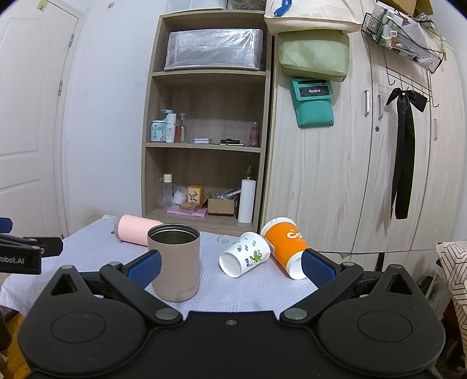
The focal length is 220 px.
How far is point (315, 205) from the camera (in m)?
0.743
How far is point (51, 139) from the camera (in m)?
1.011
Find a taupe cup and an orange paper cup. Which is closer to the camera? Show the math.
Taupe cup: at (180, 246), depth ≈ 26.7 cm
Orange paper cup: at (284, 238), depth ≈ 41.8 cm
Comparison: 26.7 < 41.8
Closer: taupe cup
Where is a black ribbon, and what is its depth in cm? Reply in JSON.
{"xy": [402, 178], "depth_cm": 57.9}
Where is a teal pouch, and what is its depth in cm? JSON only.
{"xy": [312, 96], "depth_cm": 61.4}
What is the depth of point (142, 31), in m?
0.964
